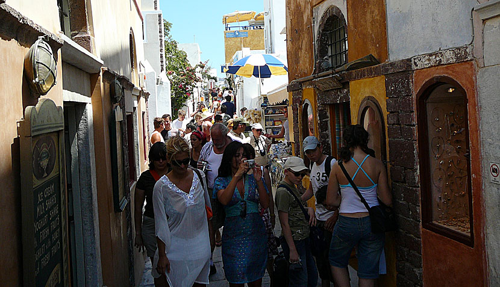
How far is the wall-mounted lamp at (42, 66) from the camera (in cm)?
266.4
